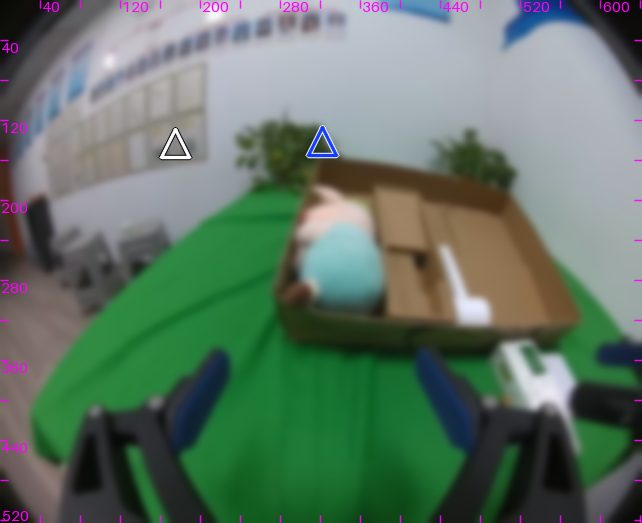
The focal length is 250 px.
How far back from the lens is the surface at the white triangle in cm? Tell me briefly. About 122.9 cm.
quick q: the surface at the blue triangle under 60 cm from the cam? Nope
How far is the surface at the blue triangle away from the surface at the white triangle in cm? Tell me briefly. About 97.9 cm, straight-line.
